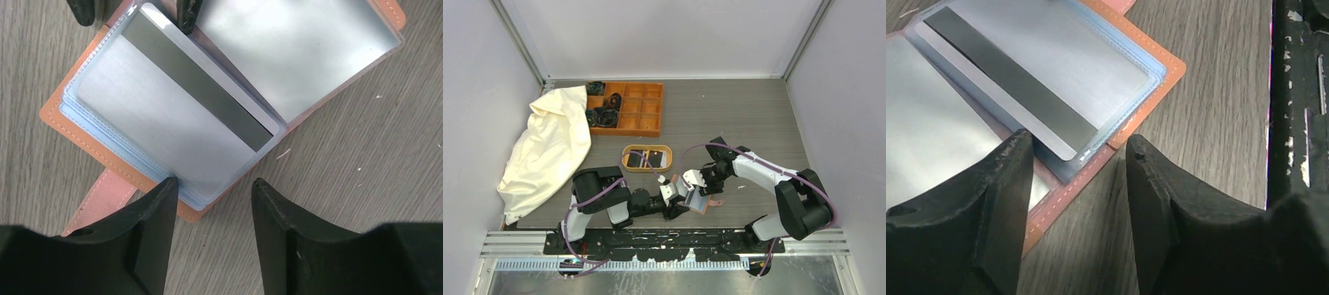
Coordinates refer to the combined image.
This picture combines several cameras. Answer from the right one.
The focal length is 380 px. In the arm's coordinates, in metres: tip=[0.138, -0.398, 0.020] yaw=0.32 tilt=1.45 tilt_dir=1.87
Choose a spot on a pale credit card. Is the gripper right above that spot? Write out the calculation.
Pale credit card: pixel (1021, 56)
Spot straight below the gripper: (1078, 140)
Error right in the picture: about -0.025 m
Error up in the picture: about 0.033 m
Picture right, in the arm's axes = (cos(yaw), sin(yaw)) = (cos(0.32), sin(0.32)) = (0.949, 0.315)
Picture up, in the arm's axes = (-sin(yaw), cos(yaw)) = (-0.315, 0.949)
Move = error right * picture right + error up * picture up = -0.025 * (0.949, 0.315) + 0.033 * (-0.315, 0.949) = (-0.034, 0.023) m
New position = tip + move = (0.138, -0.398) + (-0.034, 0.023) = (0.104, -0.375) m
Distance to move = sqrt((-0.034)^2 + 0.023^2) = 0.041 m
Lined up (within 0.02 m)? 0.041 >= 0.02, so no
